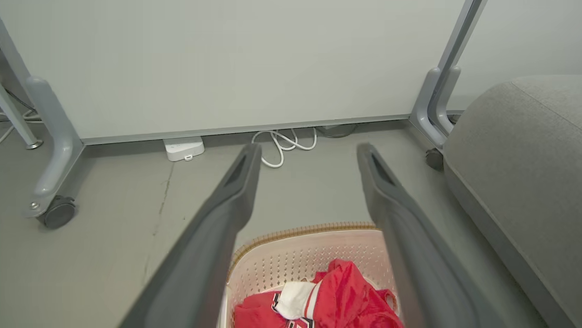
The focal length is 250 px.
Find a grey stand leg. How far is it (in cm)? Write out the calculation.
Location: (67, 150)
Edge pixels: (52, 227), (55, 95)
Apparent span = √((55 - 52)² + (227 - 95)²) = 132 px
Physical span ≈ 27.4 cm
Depth = focal length × physical span / apparent span = 250 × 27.4 / 132 = 51.9 cm
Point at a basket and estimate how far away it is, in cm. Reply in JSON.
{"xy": [282, 258], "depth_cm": 40.6}
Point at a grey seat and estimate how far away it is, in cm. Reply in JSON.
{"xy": [547, 144], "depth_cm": 39.0}
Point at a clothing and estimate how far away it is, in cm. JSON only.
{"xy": [337, 301], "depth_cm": 31.5}
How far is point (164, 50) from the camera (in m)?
0.516
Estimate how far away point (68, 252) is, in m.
0.464
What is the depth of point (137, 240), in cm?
49.9
